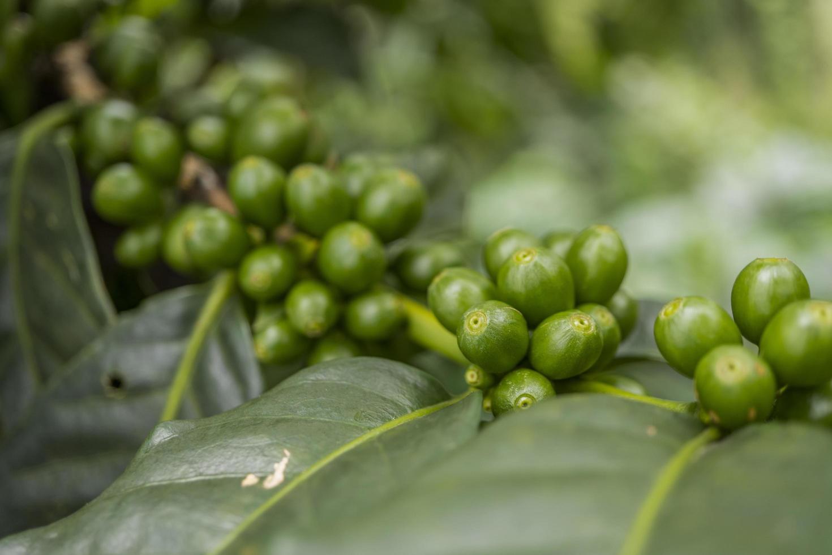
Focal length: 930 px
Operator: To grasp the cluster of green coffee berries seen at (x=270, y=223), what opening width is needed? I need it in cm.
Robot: 5.1 centimeters
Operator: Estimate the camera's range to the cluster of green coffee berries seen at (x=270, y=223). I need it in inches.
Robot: 8.1 inches
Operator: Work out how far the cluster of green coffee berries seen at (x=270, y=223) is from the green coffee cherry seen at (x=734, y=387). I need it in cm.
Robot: 10.7 centimeters
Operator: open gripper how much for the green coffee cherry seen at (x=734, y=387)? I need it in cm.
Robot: 1.3 centimeters
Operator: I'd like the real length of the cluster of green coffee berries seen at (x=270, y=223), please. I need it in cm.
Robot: 7.8 centimeters
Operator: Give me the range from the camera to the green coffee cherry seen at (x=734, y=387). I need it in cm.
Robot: 14.0 centimeters
